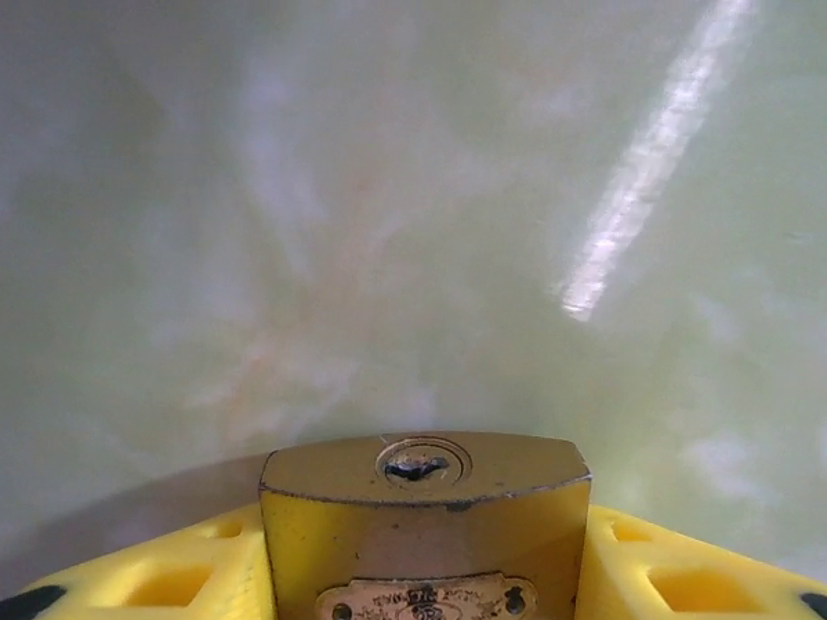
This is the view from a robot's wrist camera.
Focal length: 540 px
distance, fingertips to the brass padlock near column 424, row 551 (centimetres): 2
